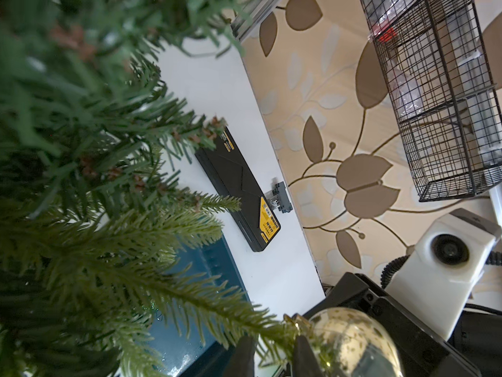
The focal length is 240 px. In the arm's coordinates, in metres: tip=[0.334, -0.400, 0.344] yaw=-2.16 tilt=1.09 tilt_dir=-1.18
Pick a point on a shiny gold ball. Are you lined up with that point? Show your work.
Shiny gold ball: at (362, 367)
Spot straight below the gripper: (257, 345)
Offset right in the image ≈ 0.045 m
Offset up in the image ≈ -0.010 m
Image right, in the arm's axes = (cos(yaw), sin(yaw)) = (cos(-2.16), sin(-2.16)) = (-0.556, -0.831)
Image up, in the arm's axes = (-sin(yaw), cos(yaw)) = (0.831, -0.556)
Move = offset right · image right + offset up · image up = 0.045 · (-0.556, -0.831) + (-0.010) · (0.831, -0.556) = (-0.033, -0.032) m
Goal = tip + move = (0.334, -0.400) + (-0.033, -0.032) = (0.301, -0.432) m
Distance to move = √((-0.033)² + (-0.032)²) = 0.046 m
Lined up (within 0.02 m)? 0.046 ≥ 0.02, so no
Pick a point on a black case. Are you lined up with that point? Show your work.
Black case: at (224, 164)
Spot straight below the gripper: (257, 345)
Offset right in the image ≈ 0.153 m, ignoring height (the point only appears left of the landing spot because of the viewpoint)
Offset up in the image ≈ 0.264 m
Image right, in the arm's axes = (cos(yaw), sin(yaw)) = (cos(-2.16), sin(-2.16)) = (-0.556, -0.831)
Image up, in the arm's axes = (-sin(yaw), cos(yaw)) = (0.831, -0.556)
Move = offset right · image right + offset up · image up = 0.153 · (-0.556, -0.831) + 0.264 · (0.831, -0.556) = (0.134, -0.274) m
Goal = tip + move = (0.334, -0.400) + (0.134, -0.274) = (0.468, -0.674) m
Distance to move = √(0.134² + (-0.274)²) = 0.305 m
Lined up (within 0.02 m)? 0.305 ≥ 0.02, so no
